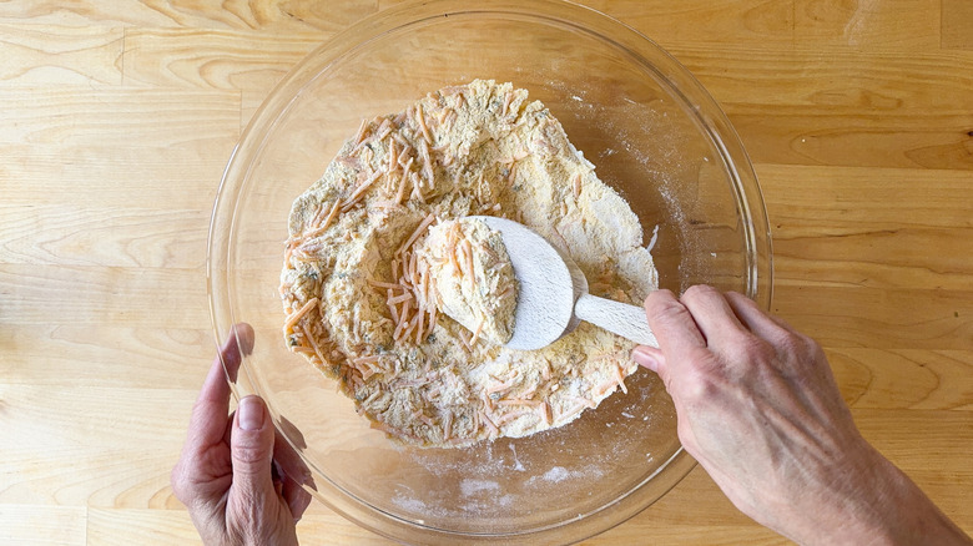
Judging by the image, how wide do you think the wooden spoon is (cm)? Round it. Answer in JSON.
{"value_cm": 5}
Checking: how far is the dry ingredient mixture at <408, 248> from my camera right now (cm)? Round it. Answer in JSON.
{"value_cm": 43}
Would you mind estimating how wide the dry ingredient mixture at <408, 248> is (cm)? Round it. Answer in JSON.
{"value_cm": 20}
